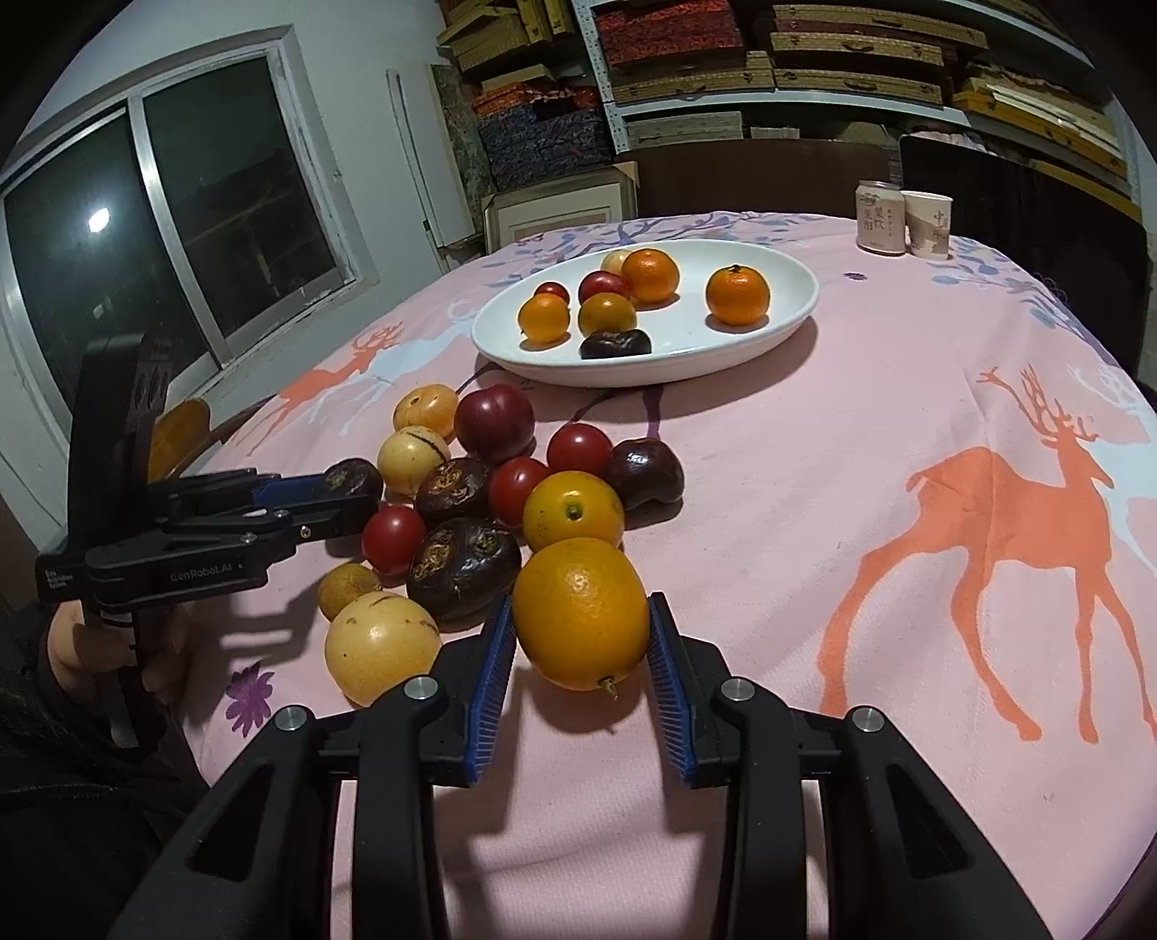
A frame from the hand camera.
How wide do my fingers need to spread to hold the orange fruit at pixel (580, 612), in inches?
Roughly 1.3in.
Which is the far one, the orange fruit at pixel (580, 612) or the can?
The can.
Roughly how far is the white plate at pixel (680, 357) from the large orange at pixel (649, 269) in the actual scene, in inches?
Roughly 5.7in.
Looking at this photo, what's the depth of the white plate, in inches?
Roughly 8.2in.
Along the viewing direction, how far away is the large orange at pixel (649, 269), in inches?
Roughly 12.1in.
